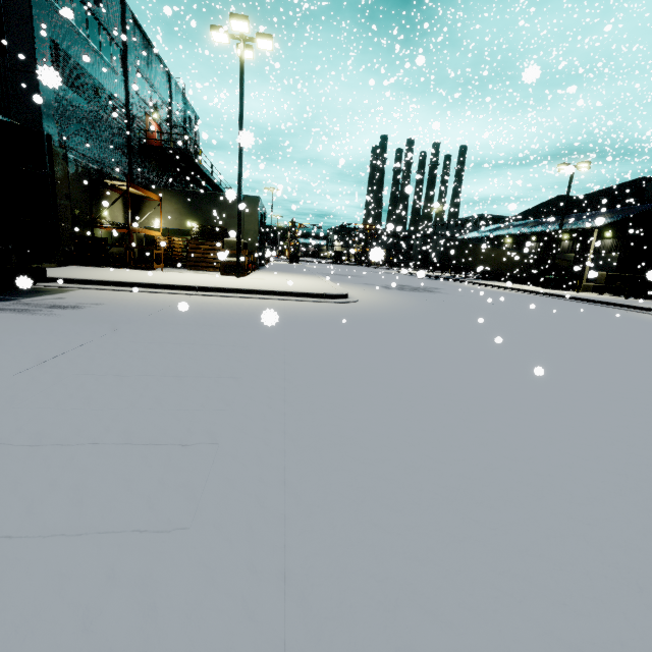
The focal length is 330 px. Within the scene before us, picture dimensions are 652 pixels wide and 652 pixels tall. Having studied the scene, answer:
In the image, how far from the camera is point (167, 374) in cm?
389

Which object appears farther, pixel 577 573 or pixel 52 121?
pixel 52 121

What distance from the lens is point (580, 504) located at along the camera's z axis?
7.23 feet

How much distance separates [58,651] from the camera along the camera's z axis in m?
1.21

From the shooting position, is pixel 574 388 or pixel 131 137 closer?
pixel 574 388

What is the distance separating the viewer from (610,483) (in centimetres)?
246

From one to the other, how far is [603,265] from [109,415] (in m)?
43.0

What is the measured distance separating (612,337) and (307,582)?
1051cm

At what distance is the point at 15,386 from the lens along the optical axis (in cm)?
330

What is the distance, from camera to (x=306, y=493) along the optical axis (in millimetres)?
2127

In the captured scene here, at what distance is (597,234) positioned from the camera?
27266 millimetres

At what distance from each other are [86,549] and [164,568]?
43cm

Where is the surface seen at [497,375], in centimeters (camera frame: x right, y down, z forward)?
(253, 73, 480)

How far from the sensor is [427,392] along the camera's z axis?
3.93 metres

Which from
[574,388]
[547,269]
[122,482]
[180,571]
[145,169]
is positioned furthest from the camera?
[547,269]

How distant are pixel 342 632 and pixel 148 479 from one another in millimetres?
1486

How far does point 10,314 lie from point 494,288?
28765 mm

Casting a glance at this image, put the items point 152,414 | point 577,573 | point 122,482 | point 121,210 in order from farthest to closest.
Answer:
point 121,210
point 152,414
point 122,482
point 577,573

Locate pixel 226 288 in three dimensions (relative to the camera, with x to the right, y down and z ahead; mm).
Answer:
(-3352, -1255, 11000)

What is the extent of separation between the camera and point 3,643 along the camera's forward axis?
1.23 metres

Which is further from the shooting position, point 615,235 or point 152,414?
point 615,235

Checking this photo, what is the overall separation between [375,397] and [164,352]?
3058 mm

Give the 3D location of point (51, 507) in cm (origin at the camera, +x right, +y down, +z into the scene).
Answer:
(-157, 104, 186)
